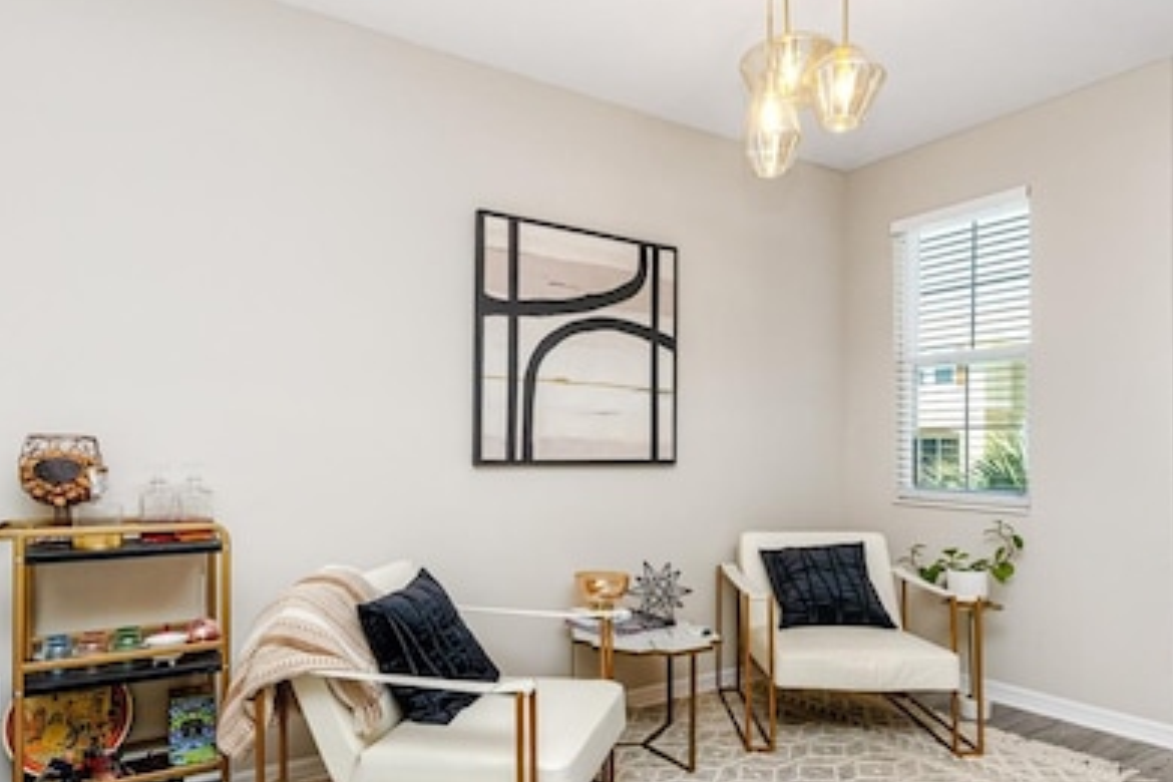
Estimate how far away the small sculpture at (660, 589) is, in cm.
322.5
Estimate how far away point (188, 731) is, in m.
2.283
